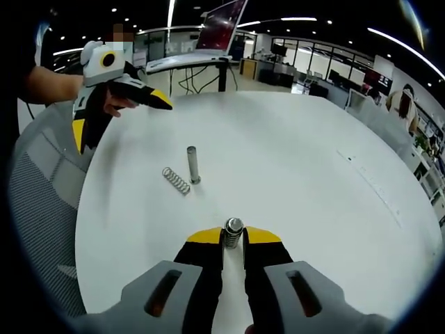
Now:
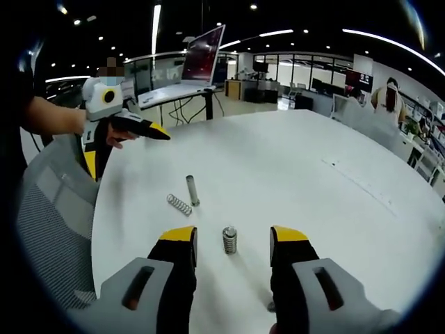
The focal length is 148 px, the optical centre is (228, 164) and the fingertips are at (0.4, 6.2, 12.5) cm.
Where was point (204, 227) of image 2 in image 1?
[202, 210]
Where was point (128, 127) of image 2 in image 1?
[127, 94]
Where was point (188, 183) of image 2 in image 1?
[189, 156]
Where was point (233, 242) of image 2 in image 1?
[237, 238]
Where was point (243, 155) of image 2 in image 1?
[256, 132]
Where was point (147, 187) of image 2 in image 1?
[144, 157]
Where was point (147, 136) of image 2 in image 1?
[148, 104]
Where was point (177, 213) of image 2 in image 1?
[173, 190]
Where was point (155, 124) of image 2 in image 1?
[158, 91]
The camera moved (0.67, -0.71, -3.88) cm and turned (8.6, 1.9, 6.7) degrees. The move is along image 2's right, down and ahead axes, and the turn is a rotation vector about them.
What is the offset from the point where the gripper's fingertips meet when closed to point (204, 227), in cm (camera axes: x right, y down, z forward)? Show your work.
In image 1: (202, 210)
Lens distortion: too large to triangulate
Depth by eye ≈ 20.5 cm
Right of the camera ≈ -3.7 cm
Down from the camera ≈ 9.4 cm
From the fingertips = (right, down, depth) - fingertips = (-3.7, 9.4, 20.5) - (0.4, 6.2, 12.5) = (-4.1, 3.2, 8.0) cm
Would closing now pinch that exact spot? no
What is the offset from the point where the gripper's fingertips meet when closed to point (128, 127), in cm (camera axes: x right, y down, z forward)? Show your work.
In image 1: (127, 94)
Lens distortion: too large to triangulate
Depth by eye ≈ 23.1 cm
Right of the camera ≈ -19.4 cm
Down from the camera ≈ -7.0 cm
From the fingertips = (right, down, depth) - fingertips = (-19.4, -7.0, 23.1) - (0.4, 6.2, 12.5) = (-19.8, -13.2, 10.6) cm
Would closing now pinch that exact spot? no
